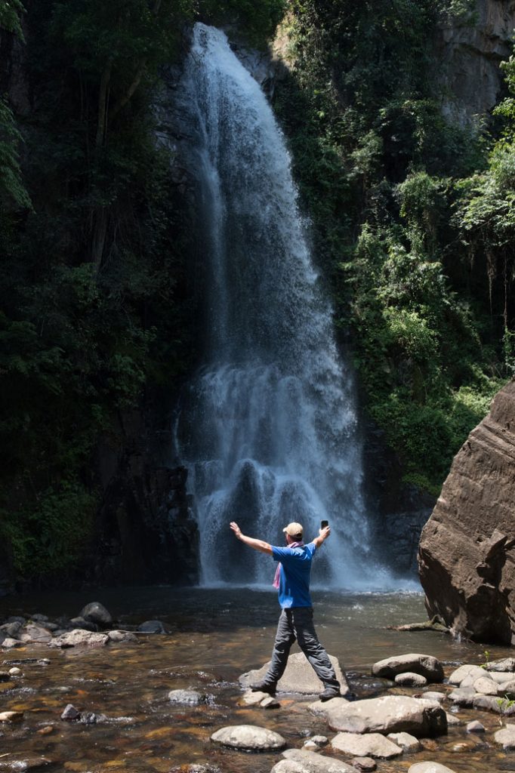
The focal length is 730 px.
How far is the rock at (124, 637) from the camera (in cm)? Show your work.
Opposite edges: (107, 636), (136, 636)
Actual span ≈ 35.7 cm
Span in the image = 136 − 107 = 29 px
Depth = focal length × actual span / span in the image = 730 × 35.7 / 29 = 898.7 cm
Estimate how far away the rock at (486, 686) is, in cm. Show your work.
Opposite edges: (473, 686), (498, 686)
Actual span ≈ 21.1 cm
Span in the image = 498 − 473 = 25 px
Depth = focal length × actual span / span in the image = 730 × 21.1 / 25 = 616.1 cm
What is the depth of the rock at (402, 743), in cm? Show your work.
Opposite edges: (387, 735), (421, 747)
Actual span ≈ 24.9 cm
Span in the image = √((421 − 387)² + (747 − 735)²) = 36 px
Depth = focal length × actual span / span in the image = 730 × 24.9 / 36 = 504.9 cm
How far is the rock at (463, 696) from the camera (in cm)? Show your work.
Opposite edges: (448, 697), (475, 697)
Actual span ≈ 22.4 cm
Span in the image = 475 − 448 = 27 px
Depth = focal length × actual span / span in the image = 730 × 22.4 / 27 = 605.6 cm
